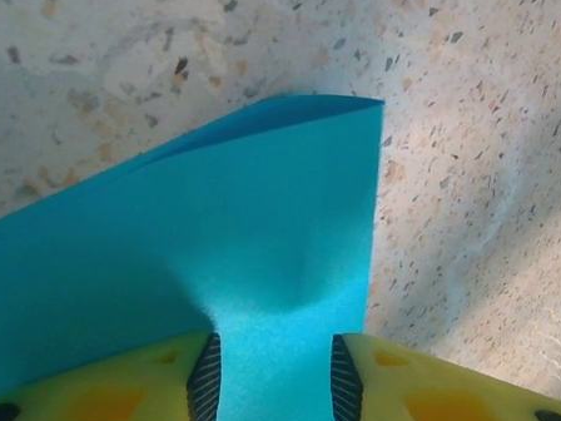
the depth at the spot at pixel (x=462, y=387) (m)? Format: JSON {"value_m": 0.070}
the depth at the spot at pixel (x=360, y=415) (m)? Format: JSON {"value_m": 0.067}
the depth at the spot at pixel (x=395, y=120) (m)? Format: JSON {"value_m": 0.100}
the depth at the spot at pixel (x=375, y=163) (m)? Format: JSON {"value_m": 0.097}
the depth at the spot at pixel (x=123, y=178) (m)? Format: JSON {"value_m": 0.064}
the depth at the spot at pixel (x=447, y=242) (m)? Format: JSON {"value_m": 0.144}
